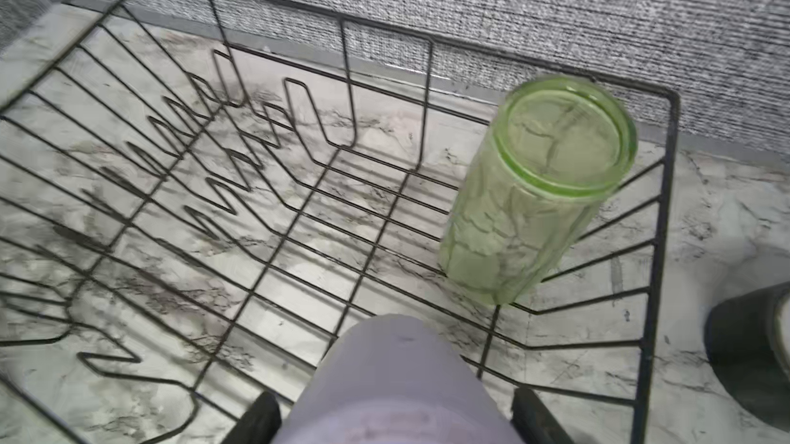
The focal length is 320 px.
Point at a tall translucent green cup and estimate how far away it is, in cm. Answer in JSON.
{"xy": [554, 158], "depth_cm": 13.5}
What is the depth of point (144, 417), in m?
0.255
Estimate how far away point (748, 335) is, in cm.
22.0
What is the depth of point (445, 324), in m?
0.268
